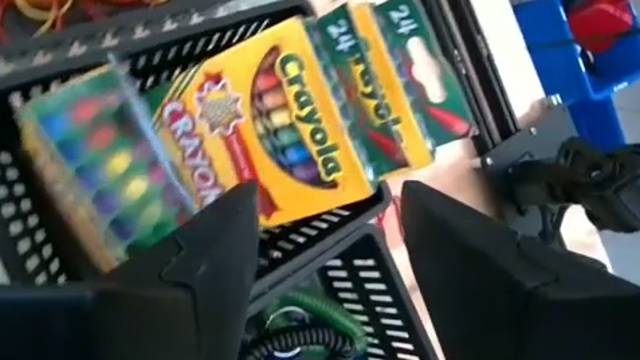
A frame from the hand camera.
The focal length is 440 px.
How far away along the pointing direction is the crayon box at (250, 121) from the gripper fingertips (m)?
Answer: 0.065 m
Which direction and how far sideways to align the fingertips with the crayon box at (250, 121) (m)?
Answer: left 0.027 m
